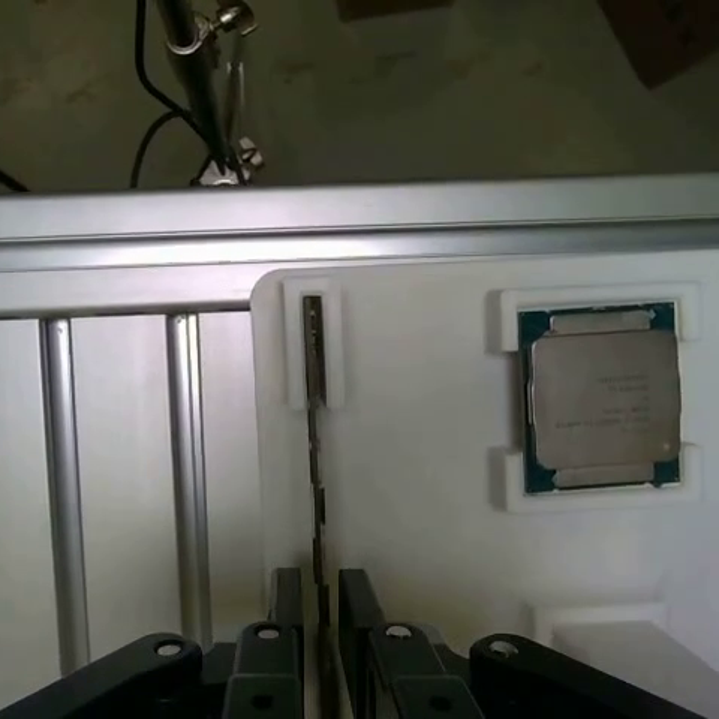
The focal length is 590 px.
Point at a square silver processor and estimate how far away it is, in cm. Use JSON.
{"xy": [605, 388], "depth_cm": 16.3}
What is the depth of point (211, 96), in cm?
43.2
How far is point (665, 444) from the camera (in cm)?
16.5
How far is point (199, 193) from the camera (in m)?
0.180
